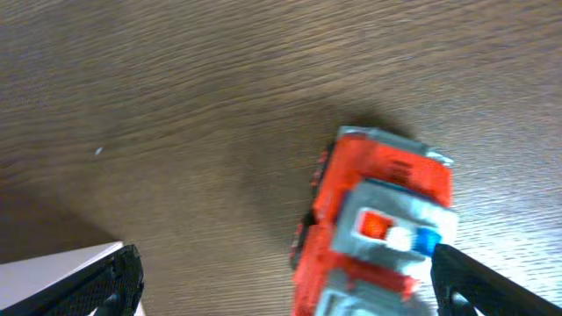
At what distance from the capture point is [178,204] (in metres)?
0.189

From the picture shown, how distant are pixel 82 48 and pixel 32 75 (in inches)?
1.71

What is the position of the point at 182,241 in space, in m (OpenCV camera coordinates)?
(-0.065, 0.057, 0.192)

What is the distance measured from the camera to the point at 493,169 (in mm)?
156

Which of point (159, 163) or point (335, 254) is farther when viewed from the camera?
point (159, 163)

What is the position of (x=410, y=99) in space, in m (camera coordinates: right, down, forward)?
(0.074, -0.032, 0.158)

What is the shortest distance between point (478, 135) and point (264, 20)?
0.136 metres

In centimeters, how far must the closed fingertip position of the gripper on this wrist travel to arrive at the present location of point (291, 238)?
8.7

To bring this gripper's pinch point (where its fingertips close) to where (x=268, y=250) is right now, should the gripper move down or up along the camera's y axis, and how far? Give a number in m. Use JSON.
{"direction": "down", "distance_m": 0.025}

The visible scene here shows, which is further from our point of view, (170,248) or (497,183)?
(170,248)

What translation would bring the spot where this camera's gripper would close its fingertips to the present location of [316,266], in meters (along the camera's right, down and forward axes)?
(0.016, 0.010, 0.021)

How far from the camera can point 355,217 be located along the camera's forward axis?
0.335 feet

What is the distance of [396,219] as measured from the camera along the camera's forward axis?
0.099 metres

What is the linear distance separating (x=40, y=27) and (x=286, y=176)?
7.49 inches

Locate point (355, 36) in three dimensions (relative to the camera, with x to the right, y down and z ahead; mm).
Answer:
(43, -67, 158)

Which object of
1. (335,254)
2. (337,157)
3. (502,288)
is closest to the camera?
(502,288)

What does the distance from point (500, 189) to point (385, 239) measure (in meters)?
0.105

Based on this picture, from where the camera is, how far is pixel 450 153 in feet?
0.521

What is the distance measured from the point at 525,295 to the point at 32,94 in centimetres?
27.1

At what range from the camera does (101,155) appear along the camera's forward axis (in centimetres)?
19.3

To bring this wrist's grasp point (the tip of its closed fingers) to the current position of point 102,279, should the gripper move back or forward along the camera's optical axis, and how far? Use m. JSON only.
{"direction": "back", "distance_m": 0.020}

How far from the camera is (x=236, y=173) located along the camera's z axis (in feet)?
0.588

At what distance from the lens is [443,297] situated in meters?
0.087

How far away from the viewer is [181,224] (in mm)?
190

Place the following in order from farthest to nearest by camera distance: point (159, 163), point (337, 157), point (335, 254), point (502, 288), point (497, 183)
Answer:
point (159, 163) > point (497, 183) > point (337, 157) > point (335, 254) > point (502, 288)

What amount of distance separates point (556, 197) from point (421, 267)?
11.6 centimetres

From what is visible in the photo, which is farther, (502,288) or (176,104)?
(176,104)
